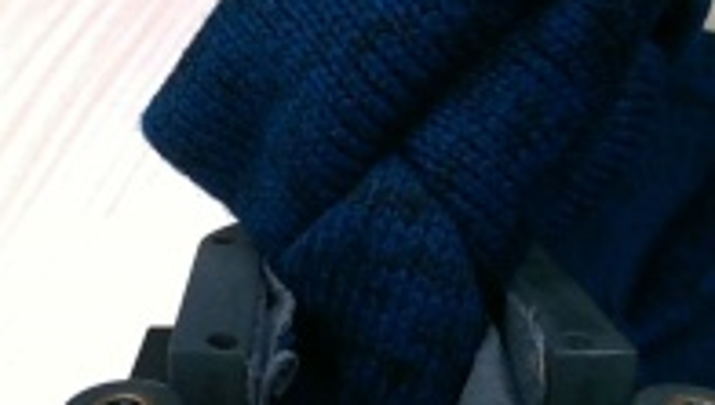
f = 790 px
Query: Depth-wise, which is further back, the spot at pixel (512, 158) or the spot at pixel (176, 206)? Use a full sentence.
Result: Depth comparison of the spot at pixel (512, 158) and the spot at pixel (176, 206): the farther is the spot at pixel (176, 206).
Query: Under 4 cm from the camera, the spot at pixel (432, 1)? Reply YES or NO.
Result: NO.
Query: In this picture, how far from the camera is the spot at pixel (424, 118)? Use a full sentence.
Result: The distance between the camera and the spot at pixel (424, 118) comes out to 8.9 cm.
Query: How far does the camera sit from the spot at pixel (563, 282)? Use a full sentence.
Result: In camera coordinates, the spot at pixel (563, 282) has a depth of 9.3 cm.
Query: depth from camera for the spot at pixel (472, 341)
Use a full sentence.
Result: From where the picture was taken, the spot at pixel (472, 341) is about 8.9 cm away.
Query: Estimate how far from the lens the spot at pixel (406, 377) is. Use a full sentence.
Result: The distance from the camera to the spot at pixel (406, 377) is 8.8 cm.
